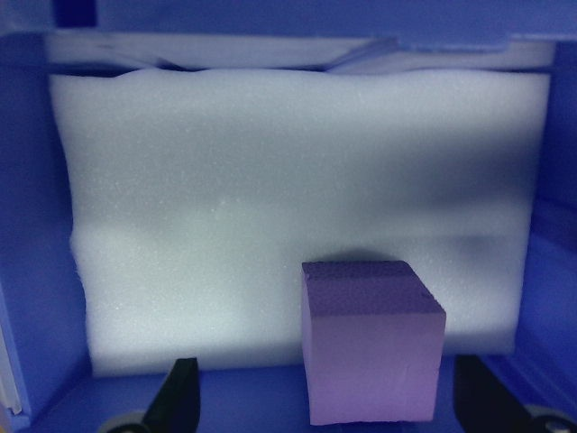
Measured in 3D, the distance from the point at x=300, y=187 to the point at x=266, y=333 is 9 cm.
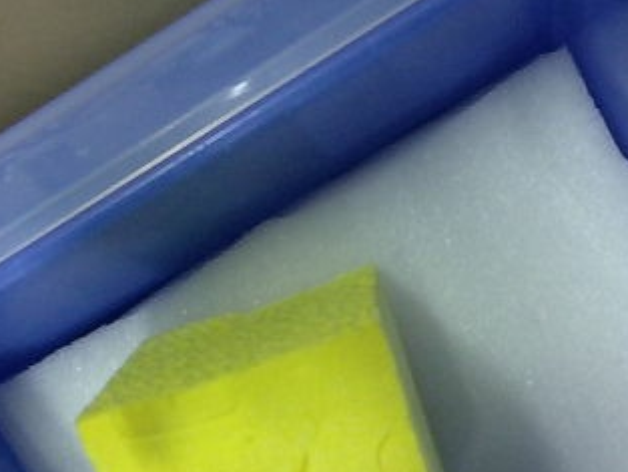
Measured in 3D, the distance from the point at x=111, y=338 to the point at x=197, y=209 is 5 cm.
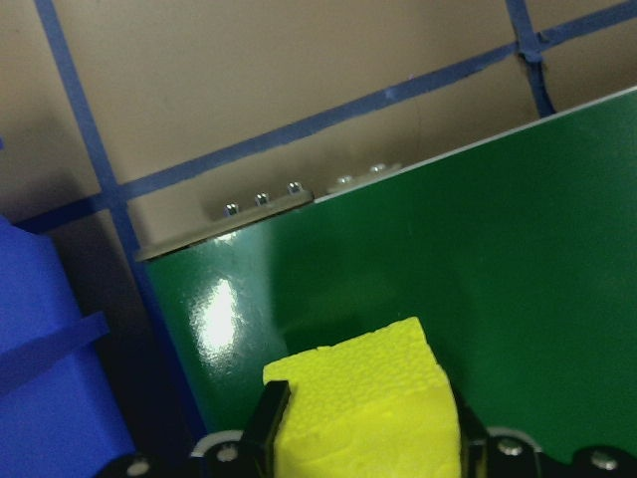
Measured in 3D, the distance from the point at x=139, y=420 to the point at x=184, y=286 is 13 cm.
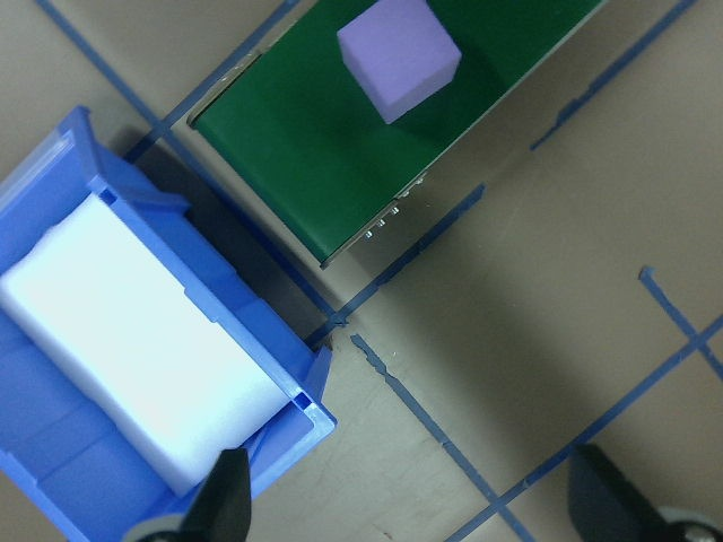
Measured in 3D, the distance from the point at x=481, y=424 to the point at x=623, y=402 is 13 cm.
